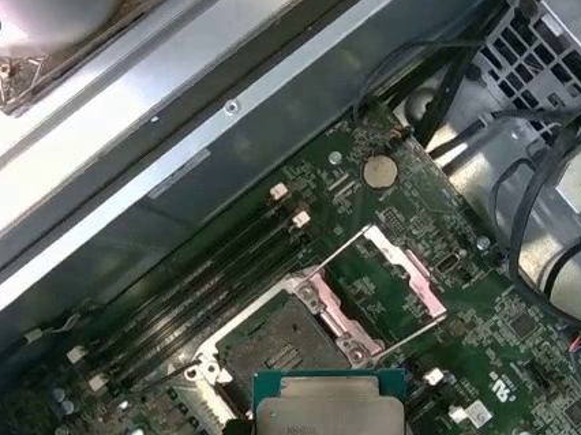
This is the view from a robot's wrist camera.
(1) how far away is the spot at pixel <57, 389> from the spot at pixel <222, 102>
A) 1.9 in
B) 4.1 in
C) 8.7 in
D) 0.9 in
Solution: C) 8.7 in
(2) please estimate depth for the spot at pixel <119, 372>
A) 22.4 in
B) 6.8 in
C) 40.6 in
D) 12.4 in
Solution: D) 12.4 in
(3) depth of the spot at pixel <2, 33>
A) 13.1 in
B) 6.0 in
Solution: A) 13.1 in
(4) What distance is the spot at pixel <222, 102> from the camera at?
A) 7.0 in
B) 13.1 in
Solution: A) 7.0 in
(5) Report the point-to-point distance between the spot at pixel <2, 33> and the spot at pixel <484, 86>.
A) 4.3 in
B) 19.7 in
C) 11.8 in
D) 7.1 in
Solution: C) 11.8 in
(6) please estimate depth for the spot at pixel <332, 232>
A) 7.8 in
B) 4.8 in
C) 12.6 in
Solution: C) 12.6 in
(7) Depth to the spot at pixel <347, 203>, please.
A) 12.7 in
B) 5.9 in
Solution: A) 12.7 in
